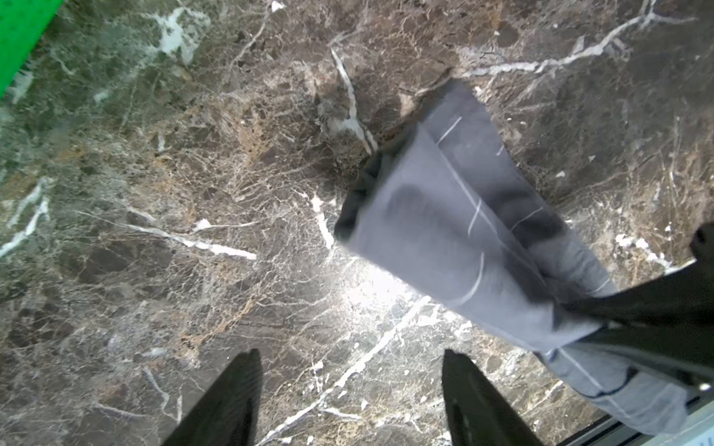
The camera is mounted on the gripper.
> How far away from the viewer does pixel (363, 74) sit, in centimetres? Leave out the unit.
19.3
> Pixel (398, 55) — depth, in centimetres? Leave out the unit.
19.3
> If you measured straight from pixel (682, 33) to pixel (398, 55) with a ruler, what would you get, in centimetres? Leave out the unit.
23.1
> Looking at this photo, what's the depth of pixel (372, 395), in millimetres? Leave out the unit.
267
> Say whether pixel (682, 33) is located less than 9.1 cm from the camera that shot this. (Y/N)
N
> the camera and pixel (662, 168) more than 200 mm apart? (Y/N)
Y
